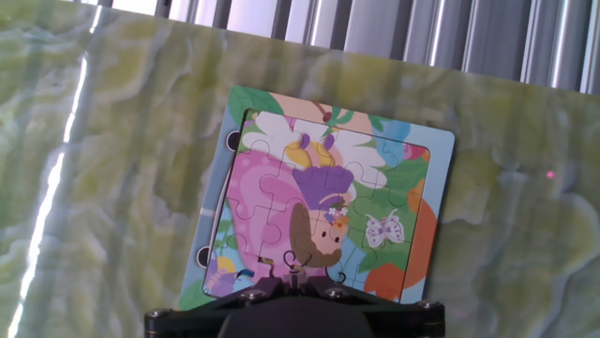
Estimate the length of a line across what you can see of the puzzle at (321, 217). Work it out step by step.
Real size ≈ 13.9 cm
Opposite edges: (219, 195), (432, 241)
Size in pixels = sqrt((432 - 219)^2 + (241 - 195)^2) = 218 px
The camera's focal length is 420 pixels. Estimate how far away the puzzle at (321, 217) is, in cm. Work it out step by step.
Distance = focal length * real size / size in pixels = 420 * 13.9 / 218 = 26.8 cm
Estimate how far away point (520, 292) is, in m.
0.27
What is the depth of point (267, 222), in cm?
27.2
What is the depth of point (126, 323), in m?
0.28
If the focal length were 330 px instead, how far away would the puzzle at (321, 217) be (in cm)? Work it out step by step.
Distance = focal length * real size / size in pixels = 330 * 13.9 / 218 = 21.0 cm
